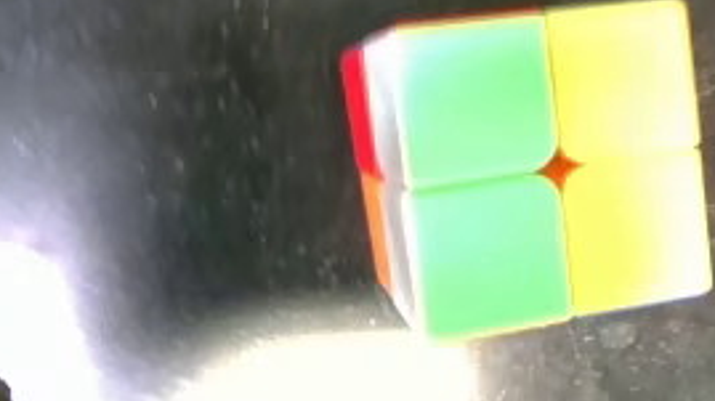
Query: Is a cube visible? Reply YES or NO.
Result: YES
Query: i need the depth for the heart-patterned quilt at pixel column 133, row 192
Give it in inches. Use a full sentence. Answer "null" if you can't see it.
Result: null
